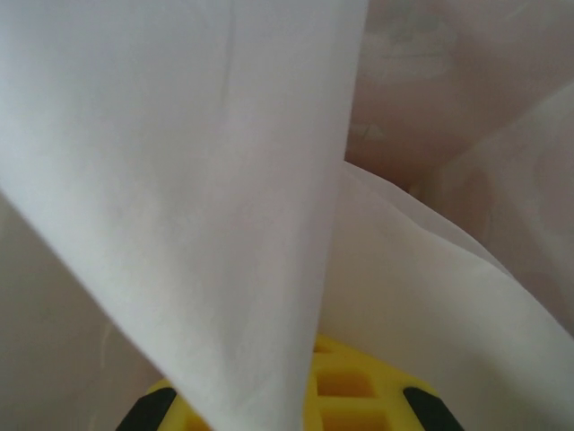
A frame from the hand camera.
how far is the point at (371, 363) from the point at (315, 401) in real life approximately 1.8 centimeters
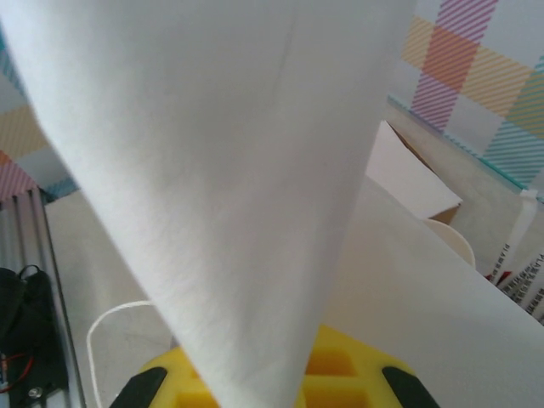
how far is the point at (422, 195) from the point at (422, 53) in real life approximately 30.2 centimeters
